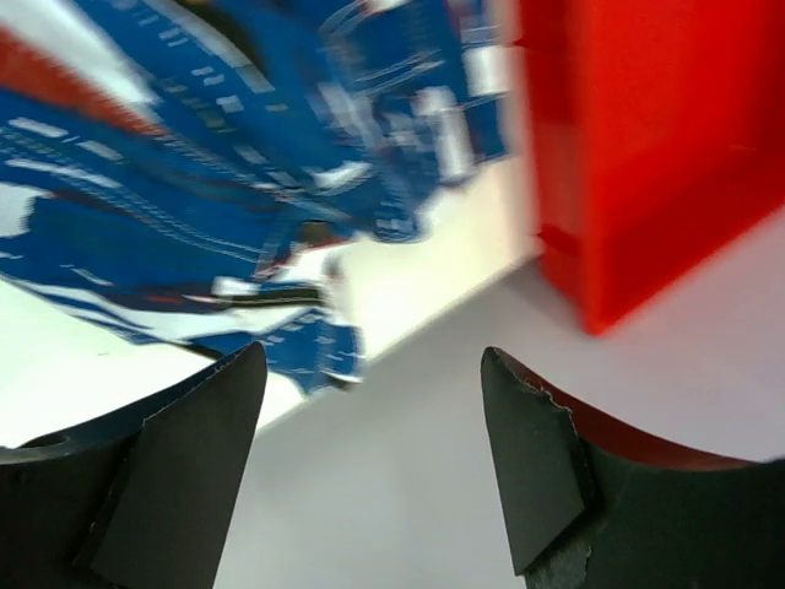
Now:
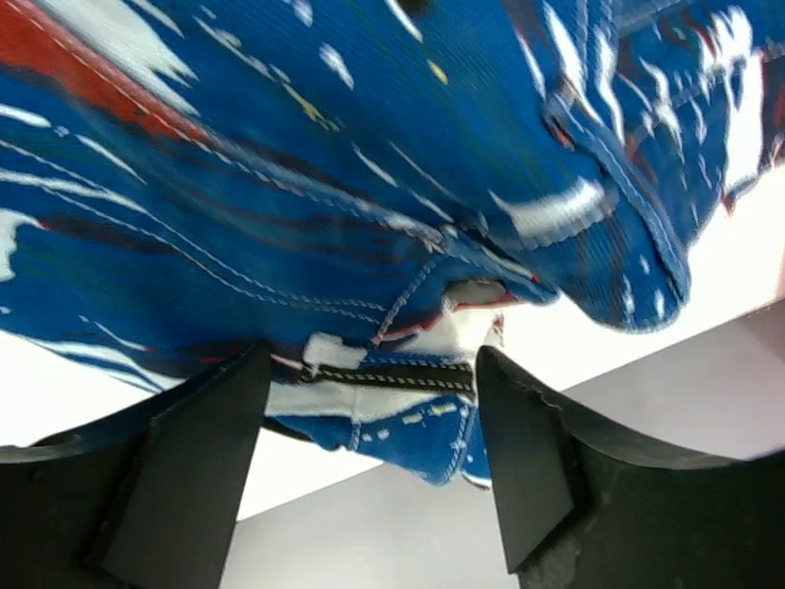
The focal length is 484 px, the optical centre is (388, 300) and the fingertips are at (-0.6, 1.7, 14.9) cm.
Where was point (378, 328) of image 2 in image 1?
[255, 265]
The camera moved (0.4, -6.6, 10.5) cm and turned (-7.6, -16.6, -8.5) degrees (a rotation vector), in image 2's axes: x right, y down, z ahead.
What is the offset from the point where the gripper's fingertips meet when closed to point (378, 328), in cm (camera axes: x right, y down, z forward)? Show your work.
Same point in image 1: (255, 265)
Lens distortion: small
Corrected for the turn = (255, 265) rotated by (7.6, 16.6, 8.5) degrees = (408, 193)
Shift in y = 193 − 328 = -135 px
Pixels from centre = 193 − 300 = -107 px
Depth = (focal length × move down − pixels from centre × move ahead) / shift = (484 × (-6.6) − (-107) × 10.5) / (-135) = (-3194.4 − (-1123.5)) / (-135) = -2070.9 / (-135) = 15.3 cm
Right of the camera = (x − centre x) × depth / focal length = (378 − 388) × 15.3 / 484 = -0.3 cm
Down from the camera = (y − centre y) × depth / focal length = (328 − 300) × 15.3 / 484 = 0.9 cm
Offset = (right, down, depth) − fingertips = (-0.3, 0.9, 15.3) − (-0.6, 1.7, 14.9) = (0.3, -0.8, 0.4) cm
Would closing now pinch that exact spot? maybe
